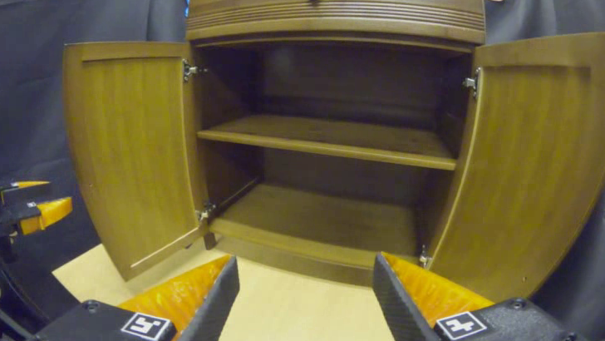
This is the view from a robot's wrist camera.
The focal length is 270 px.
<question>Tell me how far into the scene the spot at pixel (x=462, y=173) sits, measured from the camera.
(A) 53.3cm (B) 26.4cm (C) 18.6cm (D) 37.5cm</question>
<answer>(D) 37.5cm</answer>
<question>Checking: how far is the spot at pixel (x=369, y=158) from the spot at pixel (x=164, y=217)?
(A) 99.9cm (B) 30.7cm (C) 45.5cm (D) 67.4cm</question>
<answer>(C) 45.5cm</answer>
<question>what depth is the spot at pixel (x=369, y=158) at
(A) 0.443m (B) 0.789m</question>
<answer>(A) 0.443m</answer>
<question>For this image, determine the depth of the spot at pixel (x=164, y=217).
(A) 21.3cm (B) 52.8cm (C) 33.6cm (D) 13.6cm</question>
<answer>(B) 52.8cm</answer>
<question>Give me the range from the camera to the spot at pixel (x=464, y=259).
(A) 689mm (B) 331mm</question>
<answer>(B) 331mm</answer>
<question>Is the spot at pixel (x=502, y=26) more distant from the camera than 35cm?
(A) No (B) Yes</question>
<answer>(B) Yes</answer>
